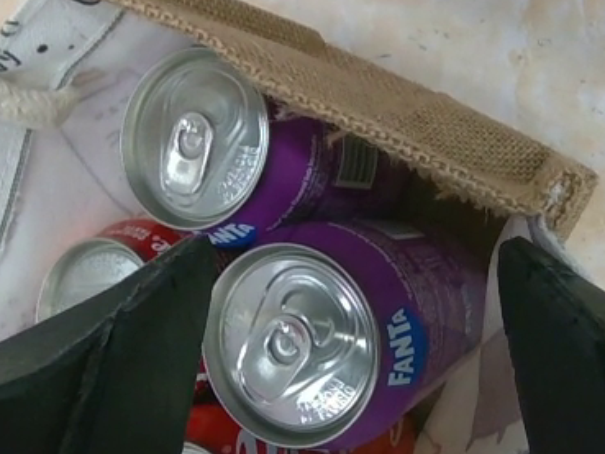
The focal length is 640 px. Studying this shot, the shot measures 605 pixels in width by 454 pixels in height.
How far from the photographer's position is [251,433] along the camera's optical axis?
17.7 centimetres

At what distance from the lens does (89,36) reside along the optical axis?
183 millimetres

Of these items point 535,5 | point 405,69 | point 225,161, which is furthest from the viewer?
point 405,69

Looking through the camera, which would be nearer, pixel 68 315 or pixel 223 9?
pixel 68 315

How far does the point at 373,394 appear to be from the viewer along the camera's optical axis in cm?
16.4

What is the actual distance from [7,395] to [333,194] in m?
0.144

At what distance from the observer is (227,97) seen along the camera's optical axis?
18.4 centimetres

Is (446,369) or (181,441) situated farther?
(446,369)

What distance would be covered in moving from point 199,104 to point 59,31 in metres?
0.042

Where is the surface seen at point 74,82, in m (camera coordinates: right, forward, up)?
(-0.068, 0.193, 0.043)

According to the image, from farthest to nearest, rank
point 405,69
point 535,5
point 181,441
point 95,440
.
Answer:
1. point 405,69
2. point 535,5
3. point 181,441
4. point 95,440

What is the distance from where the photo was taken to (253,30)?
203mm

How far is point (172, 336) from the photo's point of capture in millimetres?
123

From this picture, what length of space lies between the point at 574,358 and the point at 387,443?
0.156 metres

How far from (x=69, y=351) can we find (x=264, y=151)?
100 millimetres

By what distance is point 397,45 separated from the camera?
0.277 metres

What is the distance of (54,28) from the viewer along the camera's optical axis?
0.575 ft

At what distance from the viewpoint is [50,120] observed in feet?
0.613

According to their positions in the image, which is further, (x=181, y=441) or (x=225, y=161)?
(x=225, y=161)

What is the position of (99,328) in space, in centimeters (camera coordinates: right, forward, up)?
(-2.9, 9.6, -1.4)

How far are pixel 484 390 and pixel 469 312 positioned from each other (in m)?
0.057

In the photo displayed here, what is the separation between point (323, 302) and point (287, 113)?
2.10 inches

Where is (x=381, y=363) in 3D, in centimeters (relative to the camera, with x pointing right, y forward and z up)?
(2.0, 16.3, -3.4)
